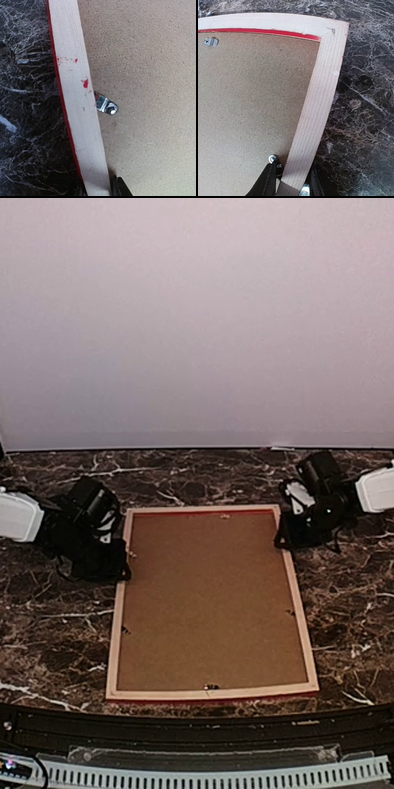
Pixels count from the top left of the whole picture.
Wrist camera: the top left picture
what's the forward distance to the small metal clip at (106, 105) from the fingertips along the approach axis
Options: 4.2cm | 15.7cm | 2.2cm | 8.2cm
2.2cm

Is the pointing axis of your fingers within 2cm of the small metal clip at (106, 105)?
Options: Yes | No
No

